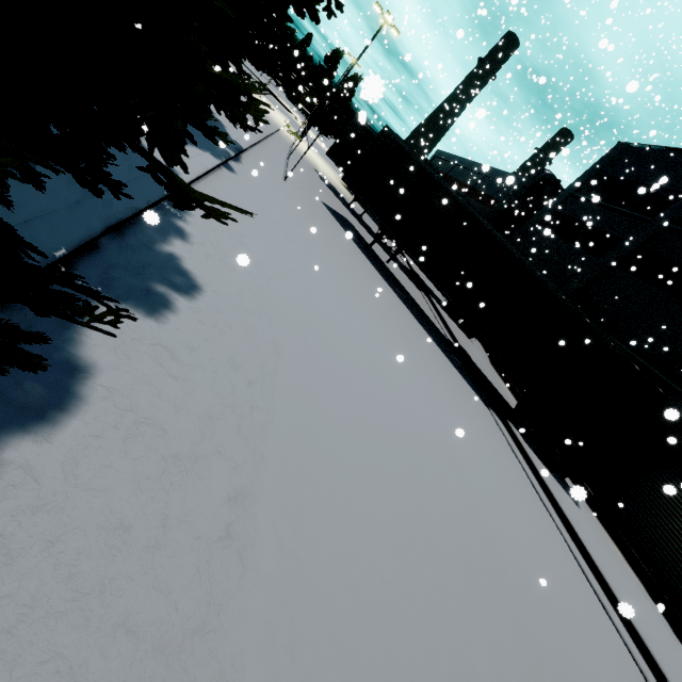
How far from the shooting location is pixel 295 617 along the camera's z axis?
256 centimetres

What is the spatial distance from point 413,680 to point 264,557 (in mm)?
1715

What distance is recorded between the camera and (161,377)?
300 cm

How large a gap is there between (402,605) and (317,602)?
3.62ft

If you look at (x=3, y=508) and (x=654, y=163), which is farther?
(x=654, y=163)

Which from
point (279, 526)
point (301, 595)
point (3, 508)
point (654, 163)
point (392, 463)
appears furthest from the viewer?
point (654, 163)

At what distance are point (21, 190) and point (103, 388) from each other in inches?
83.5

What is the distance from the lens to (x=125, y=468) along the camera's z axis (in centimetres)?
231

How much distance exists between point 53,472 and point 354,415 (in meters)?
3.68

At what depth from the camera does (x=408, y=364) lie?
8.76 meters

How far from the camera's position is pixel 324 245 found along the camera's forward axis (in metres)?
10.8

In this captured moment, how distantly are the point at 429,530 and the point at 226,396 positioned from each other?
3.25m

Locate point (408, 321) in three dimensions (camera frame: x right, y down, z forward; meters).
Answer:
(2.42, -0.70, 12.19)

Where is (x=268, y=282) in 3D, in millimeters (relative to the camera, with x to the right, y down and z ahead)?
(-1250, -995, 5840)

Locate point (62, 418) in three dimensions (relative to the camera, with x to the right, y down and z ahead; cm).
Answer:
(-183, 51, 223)

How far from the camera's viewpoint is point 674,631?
1048 centimetres

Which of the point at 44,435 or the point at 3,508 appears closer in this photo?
the point at 3,508

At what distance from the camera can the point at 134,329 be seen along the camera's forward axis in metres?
3.15

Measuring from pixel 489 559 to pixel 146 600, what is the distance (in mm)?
4998

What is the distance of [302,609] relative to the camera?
2.64 m

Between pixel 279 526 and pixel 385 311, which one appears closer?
pixel 279 526

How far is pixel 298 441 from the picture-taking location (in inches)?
153

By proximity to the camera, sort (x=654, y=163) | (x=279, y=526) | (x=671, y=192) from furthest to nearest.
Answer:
(x=654, y=163) → (x=671, y=192) → (x=279, y=526)
